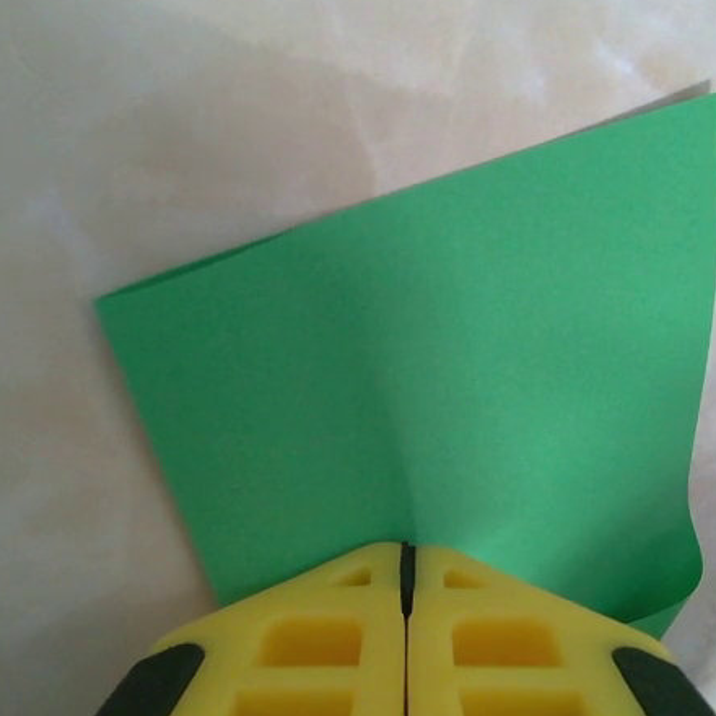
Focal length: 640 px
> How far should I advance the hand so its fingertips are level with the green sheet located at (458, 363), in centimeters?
0.9 centimeters
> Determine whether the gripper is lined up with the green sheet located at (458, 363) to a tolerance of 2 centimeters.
No
